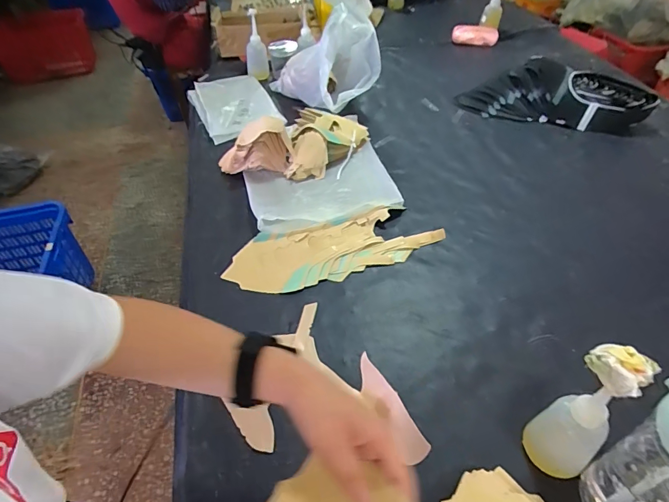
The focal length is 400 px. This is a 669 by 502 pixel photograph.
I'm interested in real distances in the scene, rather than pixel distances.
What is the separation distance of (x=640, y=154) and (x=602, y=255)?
396 millimetres

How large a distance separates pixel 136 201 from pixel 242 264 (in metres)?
1.64

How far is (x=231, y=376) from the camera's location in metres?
0.36

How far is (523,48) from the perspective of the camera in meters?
1.39

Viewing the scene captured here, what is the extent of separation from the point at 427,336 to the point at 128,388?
3.849ft

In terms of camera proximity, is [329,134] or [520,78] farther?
[520,78]

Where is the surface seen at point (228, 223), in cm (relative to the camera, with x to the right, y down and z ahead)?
(-20.8, -5.5, 79.2)

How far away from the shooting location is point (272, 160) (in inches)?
34.59

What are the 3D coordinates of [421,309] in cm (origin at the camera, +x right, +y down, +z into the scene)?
(13.8, 9.2, 64.1)

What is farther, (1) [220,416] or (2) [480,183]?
(2) [480,183]

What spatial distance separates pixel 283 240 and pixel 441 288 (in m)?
0.29

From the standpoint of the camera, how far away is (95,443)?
4.104ft

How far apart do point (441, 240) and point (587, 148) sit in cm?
48.2

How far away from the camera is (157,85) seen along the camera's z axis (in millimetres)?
2318

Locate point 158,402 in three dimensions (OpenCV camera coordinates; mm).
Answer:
(-579, 498, 1327)

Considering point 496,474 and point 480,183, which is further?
point 480,183

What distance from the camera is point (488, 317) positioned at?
2.057ft

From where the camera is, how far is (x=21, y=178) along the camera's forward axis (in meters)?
2.14

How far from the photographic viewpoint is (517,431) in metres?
0.50

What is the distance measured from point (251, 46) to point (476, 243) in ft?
2.90

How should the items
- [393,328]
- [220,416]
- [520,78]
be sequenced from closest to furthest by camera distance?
1. [220,416]
2. [393,328]
3. [520,78]

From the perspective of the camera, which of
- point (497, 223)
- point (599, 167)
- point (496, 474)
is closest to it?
point (496, 474)

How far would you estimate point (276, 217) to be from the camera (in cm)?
75.4
